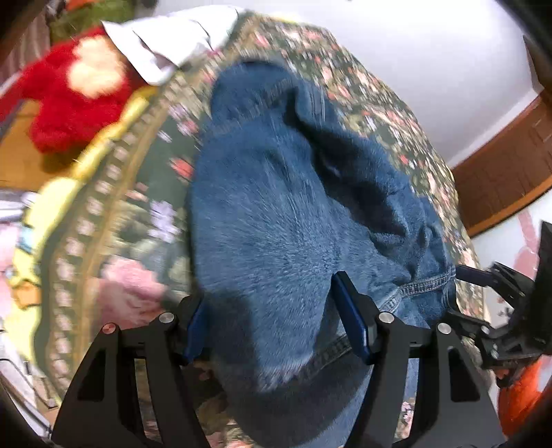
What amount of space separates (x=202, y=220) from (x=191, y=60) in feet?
1.13

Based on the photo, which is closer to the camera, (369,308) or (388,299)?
(369,308)

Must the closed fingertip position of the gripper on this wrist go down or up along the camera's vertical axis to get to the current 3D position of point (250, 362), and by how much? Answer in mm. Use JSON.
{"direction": "down", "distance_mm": 24}

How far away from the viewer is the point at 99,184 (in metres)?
0.12

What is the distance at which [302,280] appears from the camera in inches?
3.60

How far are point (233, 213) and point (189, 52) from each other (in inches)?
15.98

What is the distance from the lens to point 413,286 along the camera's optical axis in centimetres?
12.9

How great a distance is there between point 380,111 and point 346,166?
0.34m

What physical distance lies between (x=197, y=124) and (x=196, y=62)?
0.19 m

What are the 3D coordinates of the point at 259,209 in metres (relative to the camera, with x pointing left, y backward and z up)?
(0.008, -0.101, 0.006)

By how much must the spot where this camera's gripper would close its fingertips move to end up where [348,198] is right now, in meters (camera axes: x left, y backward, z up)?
(-0.049, -0.007, 0.051)

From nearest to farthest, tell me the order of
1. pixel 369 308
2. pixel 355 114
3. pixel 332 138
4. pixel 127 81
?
pixel 369 308
pixel 332 138
pixel 127 81
pixel 355 114

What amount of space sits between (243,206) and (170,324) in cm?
6.3

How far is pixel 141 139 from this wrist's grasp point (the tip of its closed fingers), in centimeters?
16.7

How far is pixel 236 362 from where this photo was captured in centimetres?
7.5

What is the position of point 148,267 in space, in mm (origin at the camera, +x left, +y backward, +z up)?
(84, -119, -30)

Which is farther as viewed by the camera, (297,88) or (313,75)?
(313,75)

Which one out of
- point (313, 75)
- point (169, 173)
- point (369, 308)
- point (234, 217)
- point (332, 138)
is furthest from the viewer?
point (313, 75)

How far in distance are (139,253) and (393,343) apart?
146mm

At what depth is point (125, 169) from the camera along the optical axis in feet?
0.45

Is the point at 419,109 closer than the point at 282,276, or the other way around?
the point at 282,276

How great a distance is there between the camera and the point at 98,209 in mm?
116

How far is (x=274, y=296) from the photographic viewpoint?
0.279 feet

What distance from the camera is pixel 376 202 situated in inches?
5.17

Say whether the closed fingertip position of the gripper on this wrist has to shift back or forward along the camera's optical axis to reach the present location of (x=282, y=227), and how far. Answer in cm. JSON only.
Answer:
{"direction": "back", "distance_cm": 3.1}

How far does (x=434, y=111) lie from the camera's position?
1.26 metres

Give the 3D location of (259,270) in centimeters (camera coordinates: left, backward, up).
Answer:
(0.7, -8.9, -2.0)
